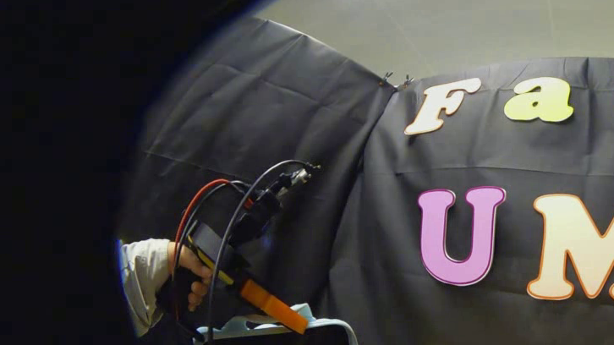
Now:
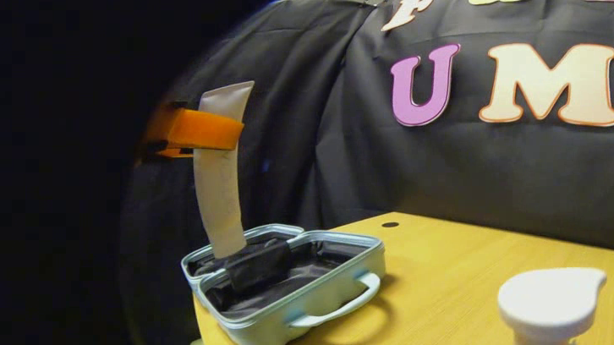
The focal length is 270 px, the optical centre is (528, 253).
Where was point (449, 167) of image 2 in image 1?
[488, 334]
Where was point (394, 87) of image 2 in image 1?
[423, 226]
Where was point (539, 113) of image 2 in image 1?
[591, 292]
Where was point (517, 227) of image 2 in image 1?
out of view
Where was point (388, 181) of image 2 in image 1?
[413, 329]
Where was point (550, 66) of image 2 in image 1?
[600, 230]
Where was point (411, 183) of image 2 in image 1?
[443, 341]
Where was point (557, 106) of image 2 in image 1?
[609, 284]
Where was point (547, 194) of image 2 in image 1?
out of view
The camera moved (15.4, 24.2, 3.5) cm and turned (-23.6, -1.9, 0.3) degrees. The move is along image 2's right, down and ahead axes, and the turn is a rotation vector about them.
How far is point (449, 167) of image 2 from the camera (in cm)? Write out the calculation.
Same point in image 1: (488, 334)
Lens distortion: too large to triangulate
Depth by eye ≈ 76.5 cm
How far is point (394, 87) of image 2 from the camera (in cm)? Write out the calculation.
Same point in image 1: (423, 226)
Lens distortion: too large to triangulate
Depth by eye ≈ 69.8 cm
